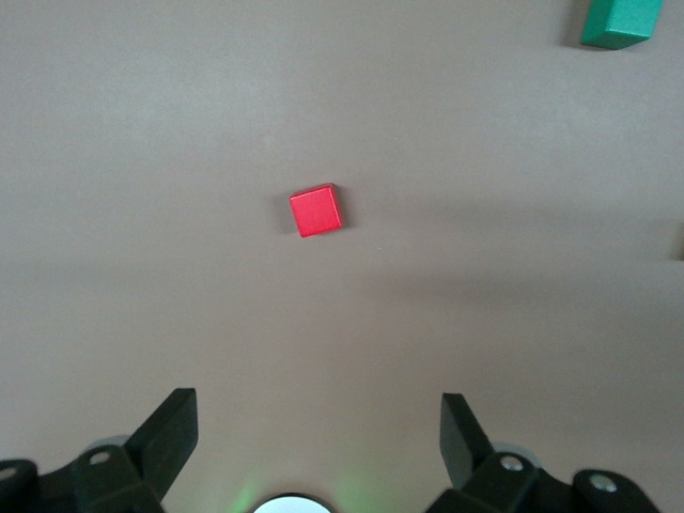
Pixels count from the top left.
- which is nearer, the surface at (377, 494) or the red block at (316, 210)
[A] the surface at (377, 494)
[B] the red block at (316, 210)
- [B]
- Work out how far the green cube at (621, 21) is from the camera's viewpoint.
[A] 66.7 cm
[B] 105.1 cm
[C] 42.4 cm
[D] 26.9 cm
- [C]
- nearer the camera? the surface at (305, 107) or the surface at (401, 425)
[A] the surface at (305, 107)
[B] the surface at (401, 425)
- [A]
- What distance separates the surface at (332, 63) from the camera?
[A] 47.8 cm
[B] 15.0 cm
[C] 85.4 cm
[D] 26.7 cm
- [A]
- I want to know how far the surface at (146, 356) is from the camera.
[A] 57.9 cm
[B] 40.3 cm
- [A]
